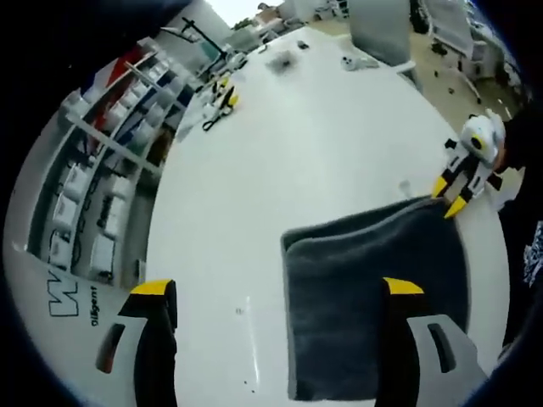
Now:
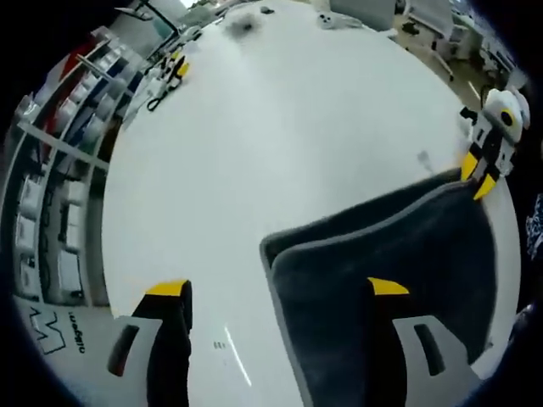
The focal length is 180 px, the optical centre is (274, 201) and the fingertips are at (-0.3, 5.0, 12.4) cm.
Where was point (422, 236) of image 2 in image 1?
[390, 242]
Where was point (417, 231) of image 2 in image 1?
[386, 238]
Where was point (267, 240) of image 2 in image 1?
[286, 234]
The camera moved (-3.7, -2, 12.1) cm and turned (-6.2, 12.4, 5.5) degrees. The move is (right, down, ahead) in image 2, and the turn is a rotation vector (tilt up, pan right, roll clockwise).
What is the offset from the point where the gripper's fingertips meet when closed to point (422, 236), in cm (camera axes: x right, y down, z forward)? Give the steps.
In image 1: (390, 242)
Lens distortion: too large to triangulate
Depth by eye ~ 15.3 cm
Right of the camera ~ 17.1 cm
Down from the camera ~ 4.0 cm
From the fingertips = (right, down, depth) - fingertips = (17.1, 4.0, 15.3) - (-0.3, 5.0, 12.4) = (17.4, -1.0, 2.9) cm
Would closing now pinch that exact spot? no
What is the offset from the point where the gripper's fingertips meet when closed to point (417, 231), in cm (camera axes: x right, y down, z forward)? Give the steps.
In image 1: (386, 238)
Lens distortion: too large to triangulate
Depth by eye ~ 15.7 cm
Right of the camera ~ 16.6 cm
Down from the camera ~ 3.5 cm
From the fingertips = (right, down, depth) - fingertips = (16.6, 3.5, 15.7) - (-0.3, 5.0, 12.4) = (16.9, -1.5, 3.3) cm
Would closing now pinch that exact spot? no
